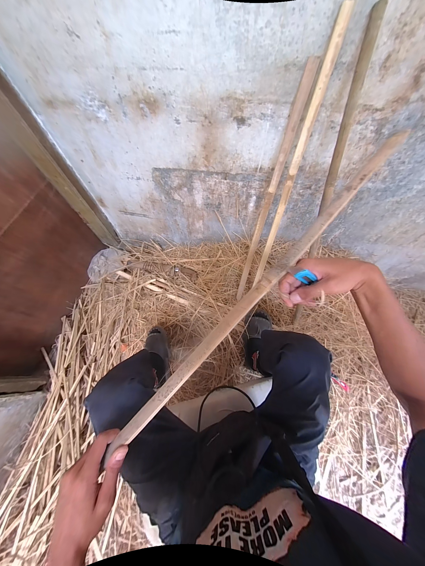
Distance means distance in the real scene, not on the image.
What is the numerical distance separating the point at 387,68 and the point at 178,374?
789 mm

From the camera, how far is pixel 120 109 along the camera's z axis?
22.30 inches

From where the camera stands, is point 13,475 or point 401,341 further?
point 13,475

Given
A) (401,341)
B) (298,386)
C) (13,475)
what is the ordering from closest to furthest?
(401,341)
(298,386)
(13,475)

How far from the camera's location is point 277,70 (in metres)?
0.437

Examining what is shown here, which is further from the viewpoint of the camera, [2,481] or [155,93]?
[2,481]

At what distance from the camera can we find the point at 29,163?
2.333 ft

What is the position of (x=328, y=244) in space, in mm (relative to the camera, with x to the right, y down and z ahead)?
(568, -190, 870)

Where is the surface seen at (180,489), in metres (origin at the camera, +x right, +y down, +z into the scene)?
(-0.070, 0.458, 0.394)

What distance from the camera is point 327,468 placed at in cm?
70.2

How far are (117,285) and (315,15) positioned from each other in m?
1.187

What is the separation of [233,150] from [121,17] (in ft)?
1.250

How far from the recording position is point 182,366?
1.023ft

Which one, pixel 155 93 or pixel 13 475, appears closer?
pixel 155 93

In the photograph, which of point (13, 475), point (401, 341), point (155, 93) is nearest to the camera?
point (401, 341)

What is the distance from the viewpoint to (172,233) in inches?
41.57

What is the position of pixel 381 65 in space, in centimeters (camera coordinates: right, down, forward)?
(37.8, -48.8, 40.0)

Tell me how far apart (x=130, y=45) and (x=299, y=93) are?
1.437 feet

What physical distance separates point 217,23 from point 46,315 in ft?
3.974

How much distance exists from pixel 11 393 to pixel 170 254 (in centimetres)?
88.2

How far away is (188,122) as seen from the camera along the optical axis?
56.6cm

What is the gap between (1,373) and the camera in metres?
0.730

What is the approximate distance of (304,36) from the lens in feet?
1.274
